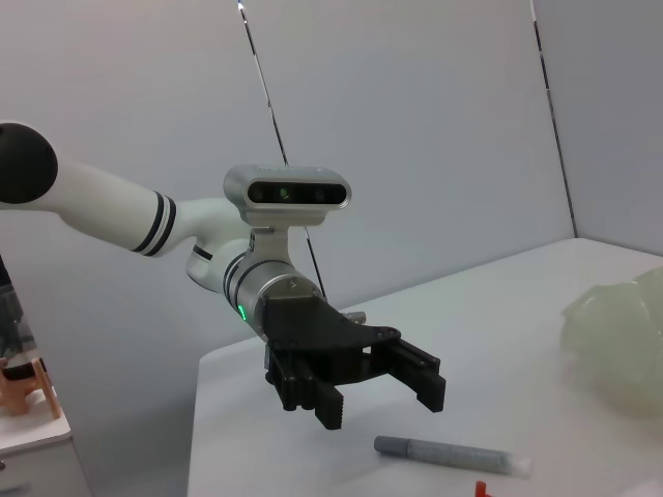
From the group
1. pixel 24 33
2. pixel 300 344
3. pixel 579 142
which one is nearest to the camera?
pixel 300 344

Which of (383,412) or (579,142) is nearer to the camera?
(383,412)

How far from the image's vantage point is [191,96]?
84.6 centimetres

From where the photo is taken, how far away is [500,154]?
3.058 feet

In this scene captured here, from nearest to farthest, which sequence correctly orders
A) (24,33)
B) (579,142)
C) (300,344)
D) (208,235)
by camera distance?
(300,344) → (208,235) → (24,33) → (579,142)

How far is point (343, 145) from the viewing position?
0.893m

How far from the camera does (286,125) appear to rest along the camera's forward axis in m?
0.876

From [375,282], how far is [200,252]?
1.324ft

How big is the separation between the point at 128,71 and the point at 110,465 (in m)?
0.555

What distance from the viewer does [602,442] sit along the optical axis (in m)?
0.452

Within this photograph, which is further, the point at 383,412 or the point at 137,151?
the point at 137,151

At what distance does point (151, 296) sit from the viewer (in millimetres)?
884

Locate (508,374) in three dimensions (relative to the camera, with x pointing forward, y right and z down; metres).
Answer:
(0.591, 0.159, 0.117)

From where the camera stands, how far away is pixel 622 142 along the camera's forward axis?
2.615 feet

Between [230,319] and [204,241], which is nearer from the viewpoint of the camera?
[204,241]

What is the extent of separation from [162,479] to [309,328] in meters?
0.623

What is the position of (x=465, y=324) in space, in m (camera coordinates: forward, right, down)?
(0.738, 0.149, 0.088)

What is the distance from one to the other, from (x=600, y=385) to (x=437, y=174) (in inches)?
18.05

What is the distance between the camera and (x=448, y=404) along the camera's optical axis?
0.563 meters

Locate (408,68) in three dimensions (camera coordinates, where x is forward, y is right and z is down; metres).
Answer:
(0.887, 0.099, -0.255)

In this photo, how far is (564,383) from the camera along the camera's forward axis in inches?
21.54

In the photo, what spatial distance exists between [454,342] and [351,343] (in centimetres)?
30.7

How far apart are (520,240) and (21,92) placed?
28.50 inches
